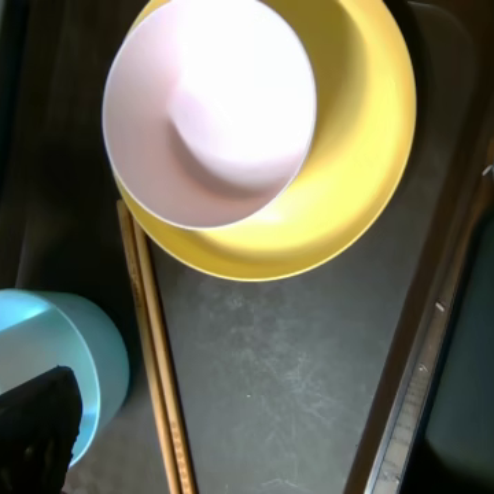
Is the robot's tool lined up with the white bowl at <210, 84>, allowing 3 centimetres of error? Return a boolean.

False

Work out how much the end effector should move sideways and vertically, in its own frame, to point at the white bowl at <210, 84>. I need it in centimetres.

Aligning the claw with the white bowl at <210, 84> in the end effector's frame takes 5.0 centimetres left and 4.9 centimetres up.

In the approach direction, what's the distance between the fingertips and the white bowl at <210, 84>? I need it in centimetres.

Moving straight along its axis, the tool tip reaches the level of the white bowl at <210, 84> after 20.4 centimetres.

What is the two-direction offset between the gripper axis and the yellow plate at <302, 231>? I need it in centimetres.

The alignment correction needed for the yellow plate at <302, 231> in gripper coordinates is 0.4 centimetres right and 3.1 centimetres down.

